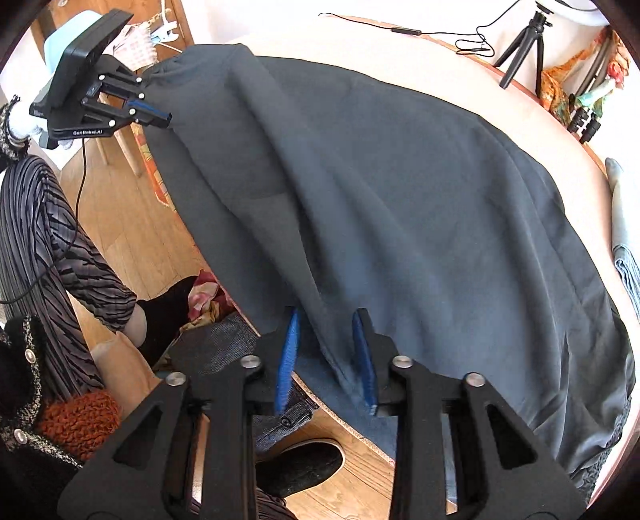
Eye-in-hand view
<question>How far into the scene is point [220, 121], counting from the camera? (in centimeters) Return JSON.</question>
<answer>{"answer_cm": 19.7}</answer>
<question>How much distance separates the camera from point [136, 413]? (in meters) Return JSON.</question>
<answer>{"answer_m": 0.045}</answer>
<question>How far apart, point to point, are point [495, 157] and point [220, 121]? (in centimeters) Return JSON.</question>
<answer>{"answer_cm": 24.6}</answer>
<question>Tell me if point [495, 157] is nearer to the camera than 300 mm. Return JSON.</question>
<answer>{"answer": true}</answer>
